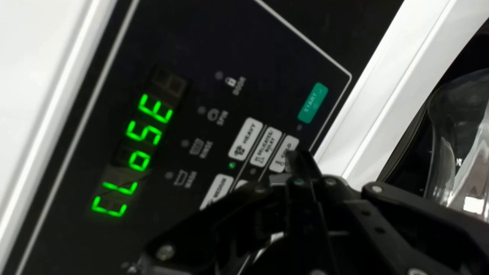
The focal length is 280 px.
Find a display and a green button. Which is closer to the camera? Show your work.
Display: pixel (126, 172), depth ≈ 12.4 cm
Green button: pixel (318, 94), depth ≈ 16.1 cm
Compare the depths: 12.4 < 16.1
Closer: display
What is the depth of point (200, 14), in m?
0.11
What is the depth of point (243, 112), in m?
0.14
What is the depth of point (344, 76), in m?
0.17
